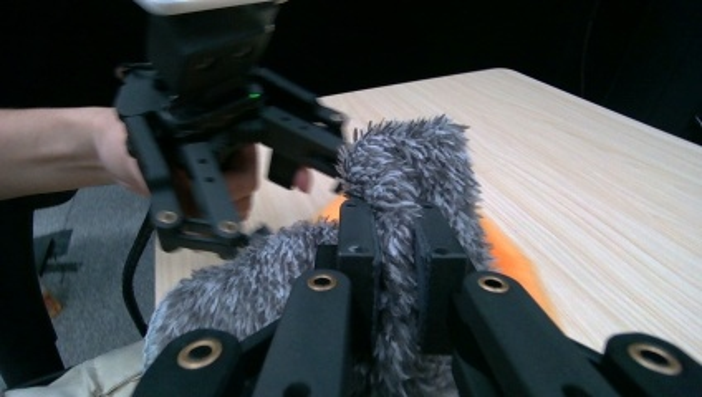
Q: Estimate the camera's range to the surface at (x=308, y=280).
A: 6.9 centimetres.
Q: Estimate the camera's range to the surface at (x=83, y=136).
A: 23.2 centimetres.
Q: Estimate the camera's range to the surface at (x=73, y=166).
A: 24.4 centimetres.
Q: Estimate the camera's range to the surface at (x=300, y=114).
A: 19.2 centimetres.
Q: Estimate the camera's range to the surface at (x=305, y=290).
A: 6.6 centimetres.
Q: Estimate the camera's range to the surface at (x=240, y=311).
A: 8.4 centimetres.
